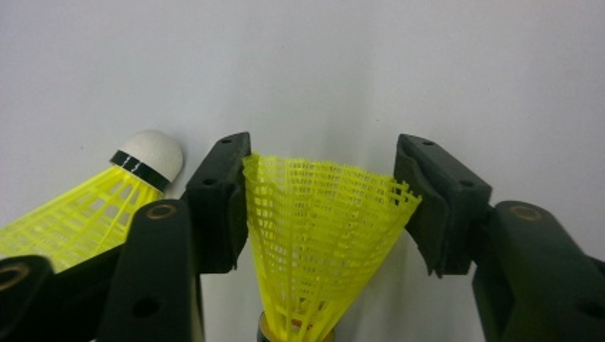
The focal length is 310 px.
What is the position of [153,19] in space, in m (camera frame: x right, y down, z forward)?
(-0.084, -0.086, 0.173)

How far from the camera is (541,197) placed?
0.11m

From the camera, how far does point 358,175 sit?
0.286 feet

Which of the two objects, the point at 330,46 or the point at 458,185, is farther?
the point at 330,46

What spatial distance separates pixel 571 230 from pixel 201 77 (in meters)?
0.17

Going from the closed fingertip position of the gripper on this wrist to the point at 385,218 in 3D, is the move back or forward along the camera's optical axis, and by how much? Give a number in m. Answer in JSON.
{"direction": "back", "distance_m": 0.026}

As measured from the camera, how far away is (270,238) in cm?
8.1

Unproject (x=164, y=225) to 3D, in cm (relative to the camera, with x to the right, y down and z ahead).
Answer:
(-3.0, 1.2, 6.7)

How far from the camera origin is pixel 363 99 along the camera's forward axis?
0.432 feet

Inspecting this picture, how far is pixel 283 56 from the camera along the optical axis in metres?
0.15

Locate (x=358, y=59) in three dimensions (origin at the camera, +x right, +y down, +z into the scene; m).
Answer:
(0.025, -0.049, 0.135)

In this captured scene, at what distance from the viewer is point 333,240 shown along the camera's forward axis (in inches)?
3.10

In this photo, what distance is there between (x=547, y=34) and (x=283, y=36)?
0.11 metres

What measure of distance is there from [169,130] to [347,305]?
0.404 ft

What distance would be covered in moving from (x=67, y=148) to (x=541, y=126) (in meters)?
0.23

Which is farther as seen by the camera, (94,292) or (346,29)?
(346,29)

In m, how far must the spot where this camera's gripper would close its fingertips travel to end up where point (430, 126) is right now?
0.05

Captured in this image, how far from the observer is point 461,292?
11.0cm

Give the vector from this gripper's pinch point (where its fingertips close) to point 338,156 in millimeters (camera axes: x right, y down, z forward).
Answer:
(11, -2, 23)

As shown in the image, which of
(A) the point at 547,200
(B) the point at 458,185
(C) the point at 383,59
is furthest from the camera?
(C) the point at 383,59

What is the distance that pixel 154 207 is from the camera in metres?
0.07

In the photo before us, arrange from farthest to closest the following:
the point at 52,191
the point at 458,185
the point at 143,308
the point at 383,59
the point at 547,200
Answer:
the point at 52,191 > the point at 383,59 > the point at 547,200 > the point at 458,185 > the point at 143,308

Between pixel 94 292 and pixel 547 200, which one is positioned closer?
pixel 94 292

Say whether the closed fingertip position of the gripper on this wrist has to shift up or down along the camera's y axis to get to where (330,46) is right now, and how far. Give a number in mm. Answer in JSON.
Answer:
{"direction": "up", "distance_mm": 52}

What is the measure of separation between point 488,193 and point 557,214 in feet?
0.19

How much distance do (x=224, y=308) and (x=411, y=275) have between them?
79mm

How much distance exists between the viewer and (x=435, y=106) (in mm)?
123
